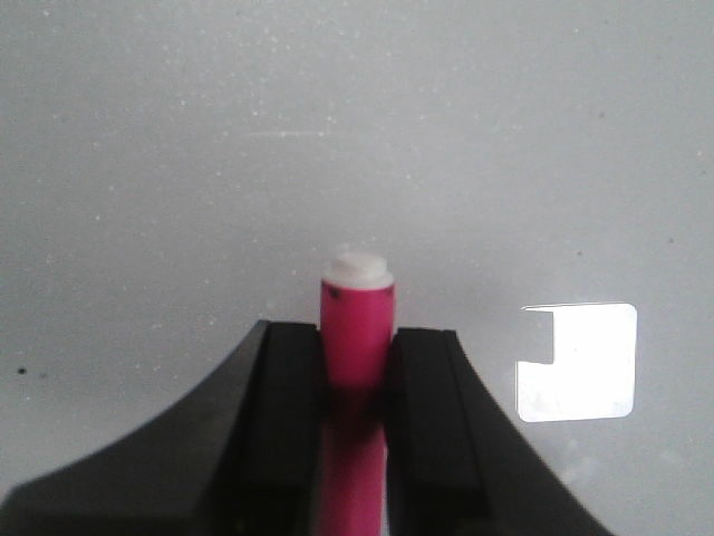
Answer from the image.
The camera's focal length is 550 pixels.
Tell me: the point at (520, 299) or the point at (282, 427), which is nearer the camera? Tell me briefly. The point at (282, 427) is closest.
Tell me how far into the scene the point at (181, 118) sits, measured from the camera. Tell me briefly. About 121 mm from the camera.
Judging from the image, how far is the pink marker located at (357, 318) from the point at (108, 27)? Tell me briefly. That's roughly 82 mm.
I wonder if the point at (260, 211) is further away from the camera than the pink marker located at (357, 318). True or false? True
What's the range from the camera to the point at (108, 27)? Tell me briefly. Around 118 mm.
From the point at (260, 211), how far is the point at (282, 427)? Tell me briefly. Approximately 55 mm.
Give me the direct distance from the point at (520, 299) to the point at (127, 49). Tell me briefly. I get 104 mm.
